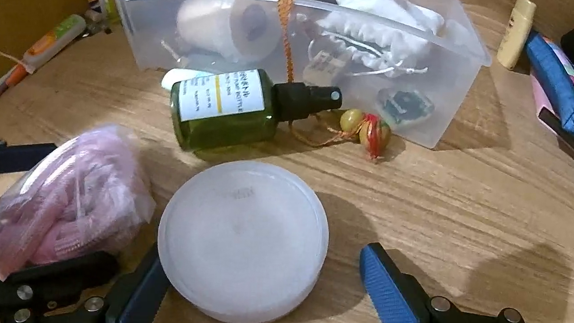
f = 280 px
[request] How wide does the green spray bottle measure? Roughly is fine. Use a full sentence.
[reply] The real-world width of the green spray bottle is close to 4 centimeters.
[request] So how far away from us is the green spray bottle in this picture? Roughly is fine. Use a full sentence.
[reply] The scene depth at the green spray bottle is 13 centimeters.
